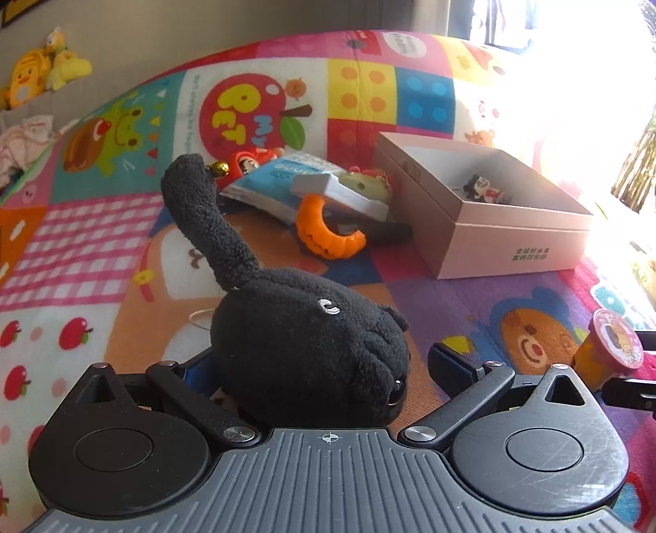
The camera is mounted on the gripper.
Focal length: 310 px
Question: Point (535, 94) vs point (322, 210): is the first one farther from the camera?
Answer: yes

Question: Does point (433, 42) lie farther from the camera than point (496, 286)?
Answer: yes

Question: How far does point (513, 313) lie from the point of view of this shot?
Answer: Roughly 0.212 m.

